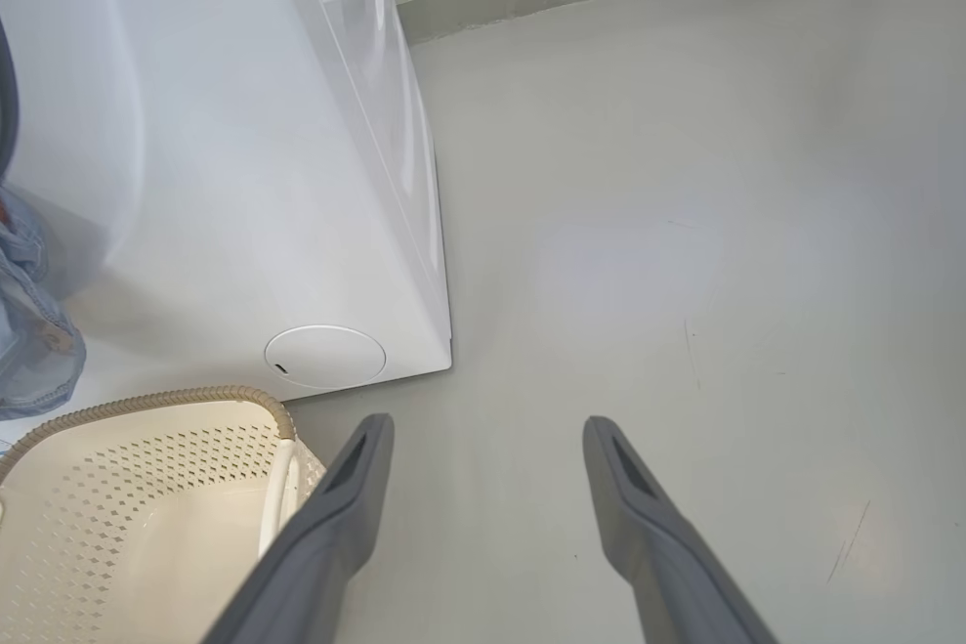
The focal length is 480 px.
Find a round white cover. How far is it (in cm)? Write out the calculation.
Pixel: (324, 356)
Edges: (265, 357), (386, 357)
Size in pixels = 386 - 265 = 121 px
Real size: about 10.8 cm
Depth = focal length * real size / size in pixels = 480 * 10.8 / 121 = 42.8 cm
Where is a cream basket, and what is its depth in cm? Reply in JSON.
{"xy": [111, 506], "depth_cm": 44.3}
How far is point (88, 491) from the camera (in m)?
0.422
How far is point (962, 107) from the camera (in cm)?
52.5
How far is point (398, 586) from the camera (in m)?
0.394
